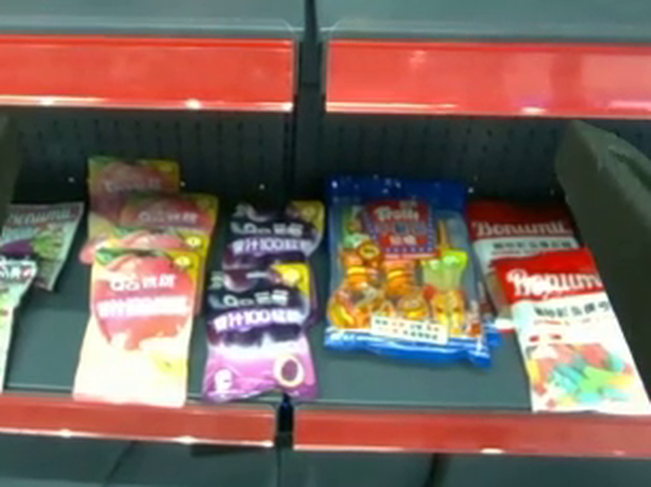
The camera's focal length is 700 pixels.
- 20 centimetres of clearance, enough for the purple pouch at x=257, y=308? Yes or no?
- yes
